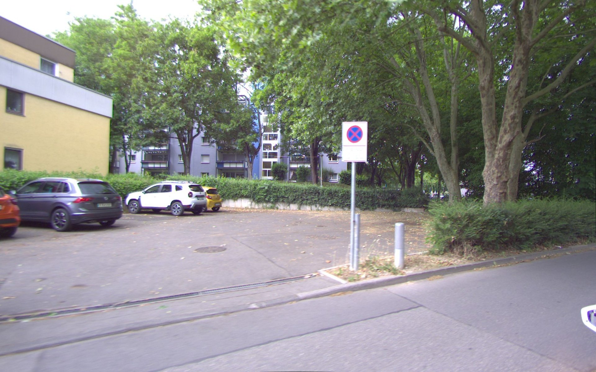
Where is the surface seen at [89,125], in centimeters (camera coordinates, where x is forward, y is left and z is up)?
(1865, 1288, 367)

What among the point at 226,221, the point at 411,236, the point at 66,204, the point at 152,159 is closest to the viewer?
the point at 411,236

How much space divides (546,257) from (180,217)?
12851 millimetres

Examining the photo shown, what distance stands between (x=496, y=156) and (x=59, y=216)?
13824 millimetres

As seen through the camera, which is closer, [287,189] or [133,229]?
[133,229]

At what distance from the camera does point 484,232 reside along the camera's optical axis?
21.8 ft

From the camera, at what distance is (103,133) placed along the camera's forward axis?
19.6 meters

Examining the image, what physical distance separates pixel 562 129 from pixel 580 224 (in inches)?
226

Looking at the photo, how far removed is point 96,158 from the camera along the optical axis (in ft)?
62.9

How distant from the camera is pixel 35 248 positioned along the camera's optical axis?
6906 mm

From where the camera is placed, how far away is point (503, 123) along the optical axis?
30.8ft

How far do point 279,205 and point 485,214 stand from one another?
16098 millimetres

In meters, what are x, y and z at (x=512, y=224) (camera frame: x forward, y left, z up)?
(7.14, -4.94, -0.82)

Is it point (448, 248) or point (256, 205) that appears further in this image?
point (256, 205)

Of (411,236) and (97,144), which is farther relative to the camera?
(97,144)

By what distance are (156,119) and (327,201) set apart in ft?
52.2

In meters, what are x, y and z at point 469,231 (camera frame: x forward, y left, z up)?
(6.33, -3.51, -0.85)

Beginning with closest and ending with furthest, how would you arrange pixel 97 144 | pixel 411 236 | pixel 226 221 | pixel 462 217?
pixel 462 217 → pixel 411 236 → pixel 226 221 → pixel 97 144

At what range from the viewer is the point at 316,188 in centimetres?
2092

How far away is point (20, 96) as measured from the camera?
49.5 ft

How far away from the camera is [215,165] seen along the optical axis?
46304mm

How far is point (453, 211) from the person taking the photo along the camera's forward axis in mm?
6252

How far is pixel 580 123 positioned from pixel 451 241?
34.3 ft
